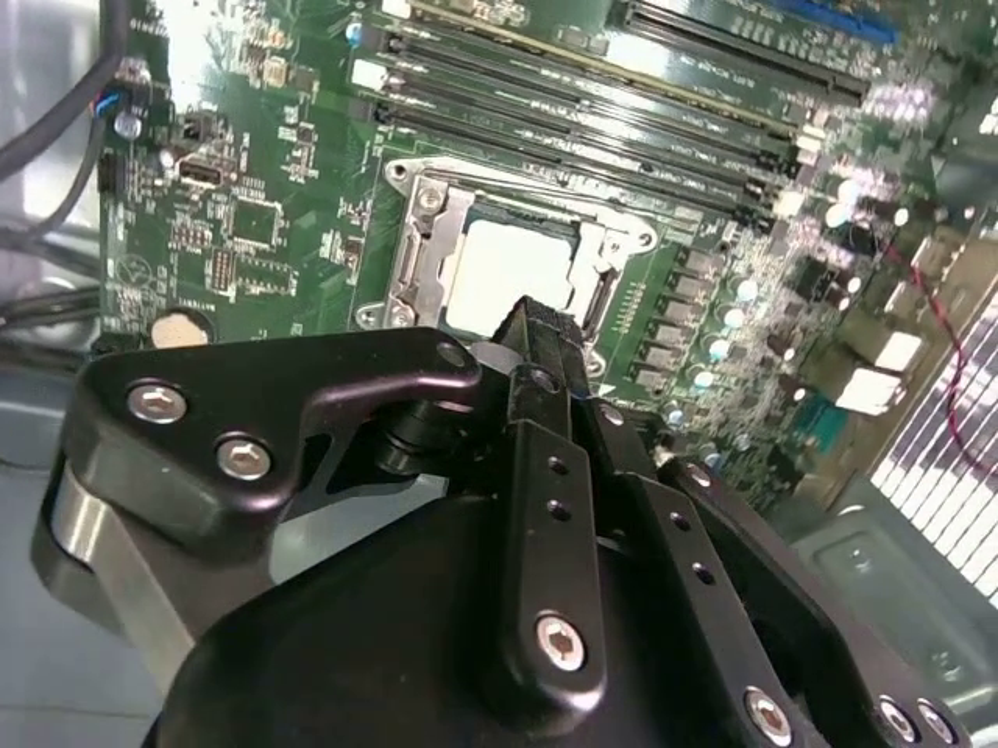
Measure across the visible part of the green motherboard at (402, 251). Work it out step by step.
True size ≈ 28.8 cm
Opposite edges: (103, 251), (878, 251)
Apparent size = 878 − 103 = 775 px
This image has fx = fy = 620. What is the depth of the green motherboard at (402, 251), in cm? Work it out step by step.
Distance from the camera = focal length × true size ÷ apparent size = 620 × 28.8 ÷ 775 = 23.0 cm
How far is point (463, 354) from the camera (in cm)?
11.7
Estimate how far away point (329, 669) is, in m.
0.06
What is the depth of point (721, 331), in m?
0.26
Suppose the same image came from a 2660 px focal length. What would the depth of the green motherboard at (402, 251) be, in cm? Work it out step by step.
Distance from the camera = focal length × true size ÷ apparent size = 2660 × 28.8 ÷ 775 = 98.8 cm
